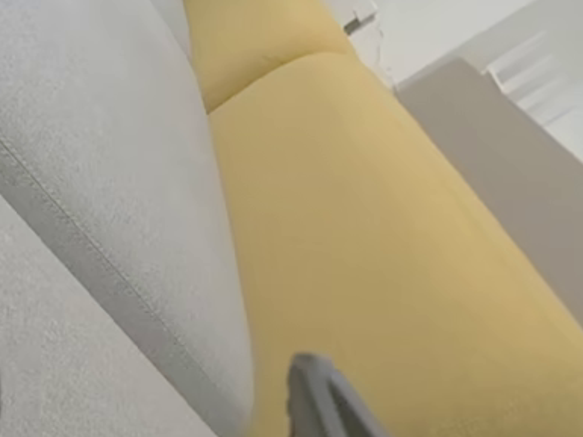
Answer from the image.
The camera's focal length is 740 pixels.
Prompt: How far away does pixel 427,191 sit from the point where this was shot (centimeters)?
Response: 110.8 cm

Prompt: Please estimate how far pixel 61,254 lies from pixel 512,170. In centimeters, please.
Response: 112.5 cm

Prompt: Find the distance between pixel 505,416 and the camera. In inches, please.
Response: 30.1 in

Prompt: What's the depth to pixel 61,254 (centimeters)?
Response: 61.7 cm

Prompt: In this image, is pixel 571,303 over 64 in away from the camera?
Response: No

